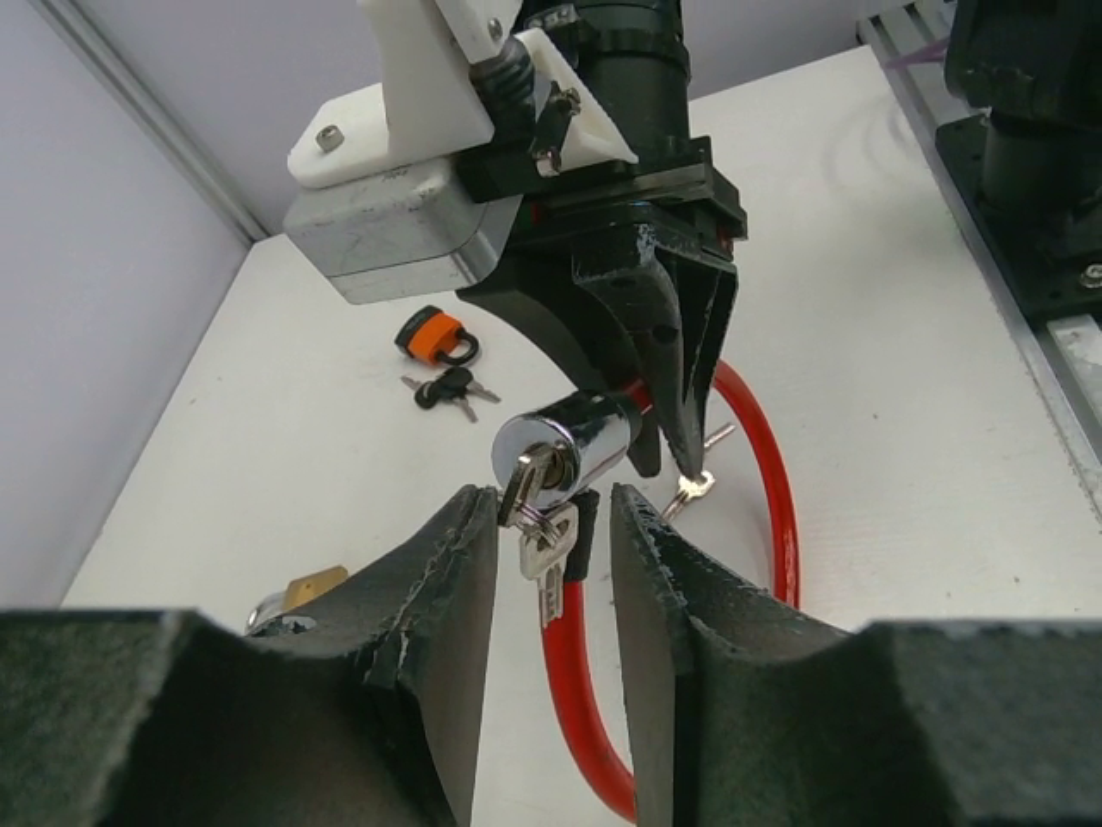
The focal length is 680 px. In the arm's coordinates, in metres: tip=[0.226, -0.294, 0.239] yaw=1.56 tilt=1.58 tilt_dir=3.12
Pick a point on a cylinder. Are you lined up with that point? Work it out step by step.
Cylinder: at (588, 426)
Where the gripper would land if it went straight down: (739, 754)
Gap right in the image: about 0.003 m
Gap up in the image: about 0.034 m
Image right, in the arm's axes = (cos(yaw), sin(yaw)) = (cos(1.56), sin(1.56)) = (0.011, 1.000)
Image up, in the arm's axes = (-sin(yaw), cos(yaw)) = (-1.000, 0.011)
Move = gap right * image right + gap up * image up = 0.003 * (0.011, 1.000) + 0.034 * (-1.000, 0.011) = (-0.034, 0.003) m
Target = tip + move = (0.226, -0.294) + (-0.034, 0.003) = (0.192, -0.291) m
Distance to move = sqrt((-0.034)^2 + 0.003^2) = 0.034 m
Lined up (within 0.02 m)? 0.034 >= 0.02, so no
